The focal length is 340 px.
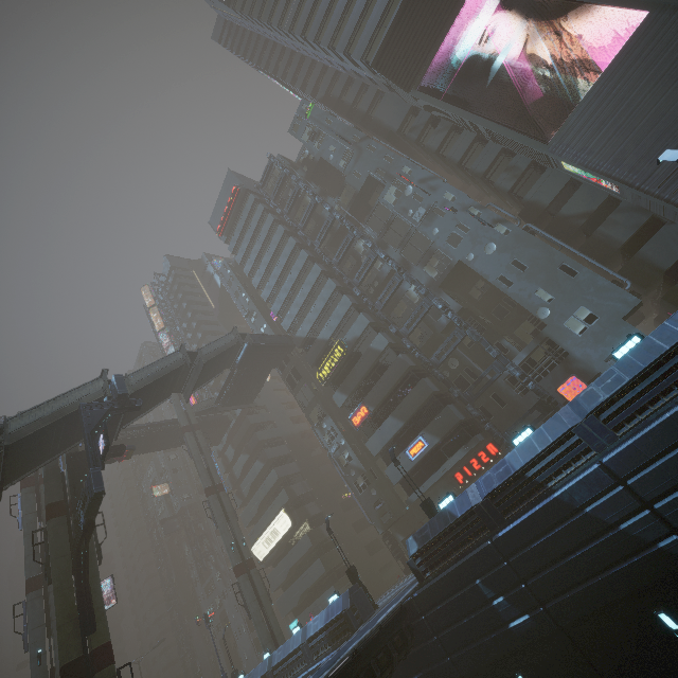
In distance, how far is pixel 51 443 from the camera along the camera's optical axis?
22094 mm

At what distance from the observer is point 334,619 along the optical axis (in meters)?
22.4

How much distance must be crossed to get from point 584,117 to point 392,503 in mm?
34155

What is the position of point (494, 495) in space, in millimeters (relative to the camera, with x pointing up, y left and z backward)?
(-7339, -7289, -15922)

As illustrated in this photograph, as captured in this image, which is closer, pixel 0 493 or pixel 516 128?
pixel 0 493

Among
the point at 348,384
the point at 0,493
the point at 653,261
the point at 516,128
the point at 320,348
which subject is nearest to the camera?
the point at 0,493

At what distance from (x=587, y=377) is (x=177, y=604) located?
260ft

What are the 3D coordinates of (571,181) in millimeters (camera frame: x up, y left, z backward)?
(12102, -17888, -26078)

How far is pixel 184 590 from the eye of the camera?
6638cm

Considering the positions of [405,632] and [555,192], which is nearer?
[405,632]

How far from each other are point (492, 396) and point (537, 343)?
5.48 m

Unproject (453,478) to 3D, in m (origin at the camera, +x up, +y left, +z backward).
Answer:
(-12.04, -9.93, -29.30)

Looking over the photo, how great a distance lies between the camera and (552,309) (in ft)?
81.8

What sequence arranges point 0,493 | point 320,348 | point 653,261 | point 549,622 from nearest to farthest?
1. point 549,622
2. point 0,493
3. point 653,261
4. point 320,348

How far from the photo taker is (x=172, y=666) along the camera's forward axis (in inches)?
2844

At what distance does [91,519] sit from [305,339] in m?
24.5

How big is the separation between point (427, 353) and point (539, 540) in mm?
18910

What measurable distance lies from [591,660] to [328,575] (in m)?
32.7

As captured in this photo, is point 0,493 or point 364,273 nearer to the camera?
point 0,493

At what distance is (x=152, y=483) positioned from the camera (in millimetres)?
73938

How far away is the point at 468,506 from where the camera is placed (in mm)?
16672

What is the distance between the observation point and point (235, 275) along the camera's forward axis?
172 feet

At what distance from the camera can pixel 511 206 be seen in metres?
36.4
